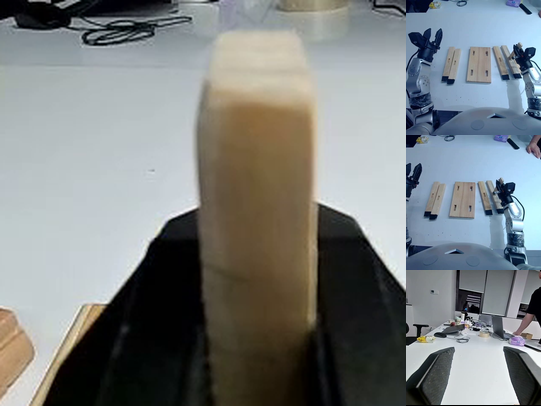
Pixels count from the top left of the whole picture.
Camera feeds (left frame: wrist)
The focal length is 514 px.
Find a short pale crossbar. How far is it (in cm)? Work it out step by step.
Pixel: (257, 259)
Opposite edges: (203, 297), (316, 297)
Span in pixels = 316 - 203 = 113 px
Physical span ≈ 1.4 cm
Distance = focal length * physical span / span in pixels = 514 * 1.4 / 113 = 6.4 cm
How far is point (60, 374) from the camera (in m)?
0.060
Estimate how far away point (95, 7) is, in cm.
74.2
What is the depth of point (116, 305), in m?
0.068
